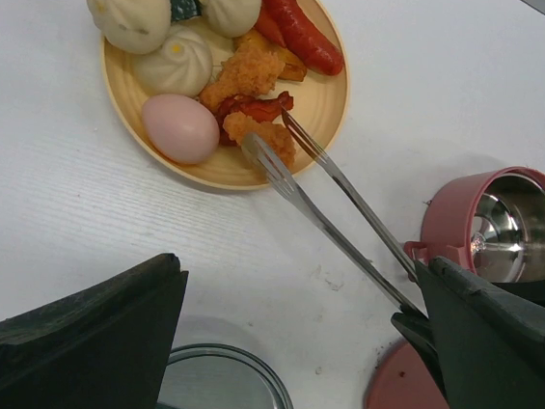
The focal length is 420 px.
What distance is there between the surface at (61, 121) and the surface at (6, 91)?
roughly 3.9 cm
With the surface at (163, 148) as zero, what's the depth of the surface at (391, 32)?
The surface at (391, 32) sits 10.8 cm further back.
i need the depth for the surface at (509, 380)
Its depth is about 7.7 cm.
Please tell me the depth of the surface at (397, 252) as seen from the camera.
It's about 39.6 cm away.
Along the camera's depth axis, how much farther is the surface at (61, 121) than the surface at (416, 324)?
I'd say 6.4 cm.
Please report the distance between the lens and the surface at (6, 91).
Looks like 31.8 cm.
